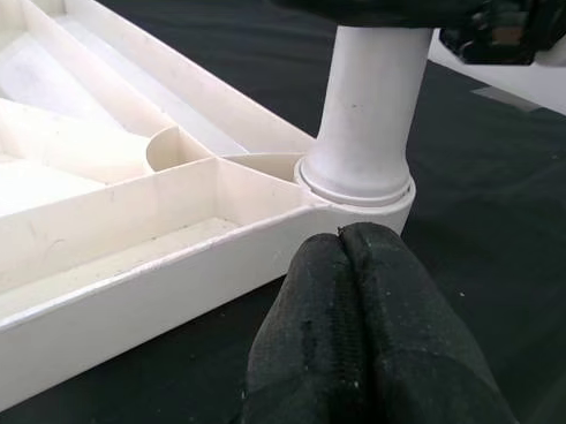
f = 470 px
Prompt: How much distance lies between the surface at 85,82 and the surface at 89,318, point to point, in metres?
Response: 0.246 metres

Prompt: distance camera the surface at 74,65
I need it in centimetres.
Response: 36.7 centimetres

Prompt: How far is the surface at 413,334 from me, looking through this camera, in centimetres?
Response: 6.1 centimetres

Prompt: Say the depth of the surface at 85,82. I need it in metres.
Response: 0.351 metres

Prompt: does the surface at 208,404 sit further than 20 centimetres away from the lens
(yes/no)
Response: no

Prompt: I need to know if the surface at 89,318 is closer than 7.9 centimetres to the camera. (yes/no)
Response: no

